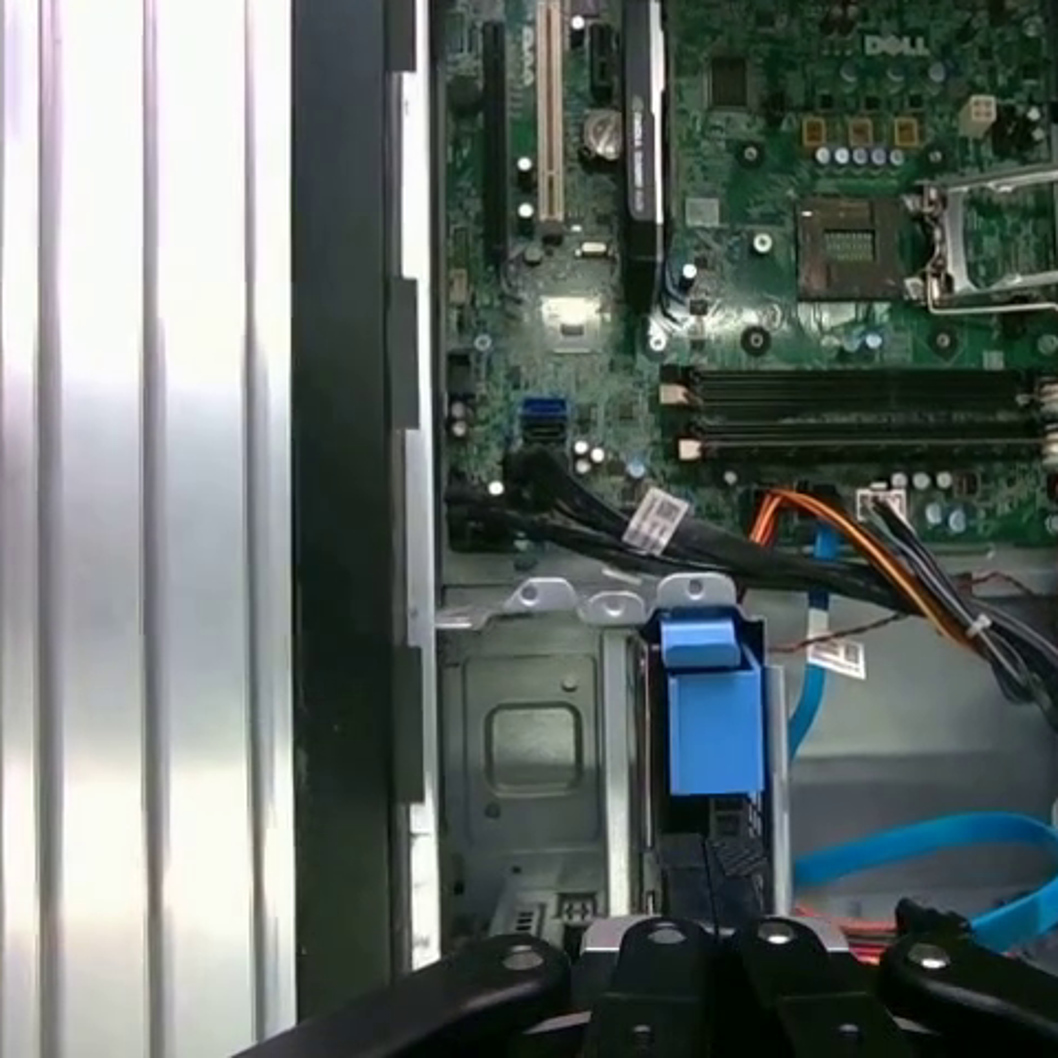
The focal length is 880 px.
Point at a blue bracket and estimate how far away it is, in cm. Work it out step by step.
Pixel: (710, 666)
Edge pixels: (711, 613), (711, 794)
Span in pixels = 794 - 613 = 181 px
True span: about 3.9 cm
Depth = focal length * true span / span in pixels = 880 * 3.9 / 181 = 19.0 cm
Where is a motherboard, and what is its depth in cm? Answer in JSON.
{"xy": [730, 221], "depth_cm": 34.1}
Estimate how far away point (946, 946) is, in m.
0.108
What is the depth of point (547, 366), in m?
0.333
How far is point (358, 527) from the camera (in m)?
0.172
